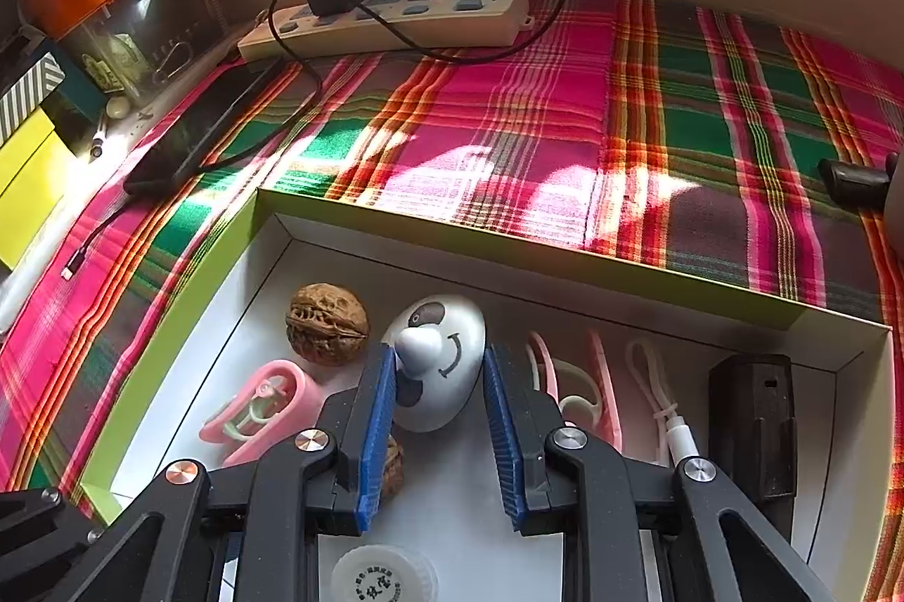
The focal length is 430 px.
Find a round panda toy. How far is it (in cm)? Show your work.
Pixel: (436, 336)
Endpoints: (428, 297), (446, 424)
Span in pixels = √((446 - 428)² + (424 - 297)²) = 128 px
True span ≈ 3.9 cm
Distance from the camera = focal length × true span / span in pixels = 430 × 3.9 / 128 = 13.1 cm
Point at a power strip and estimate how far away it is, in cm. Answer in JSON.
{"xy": [479, 13], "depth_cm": 25.4}
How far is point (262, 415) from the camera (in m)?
0.133
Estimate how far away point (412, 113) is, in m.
0.238
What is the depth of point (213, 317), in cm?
15.9
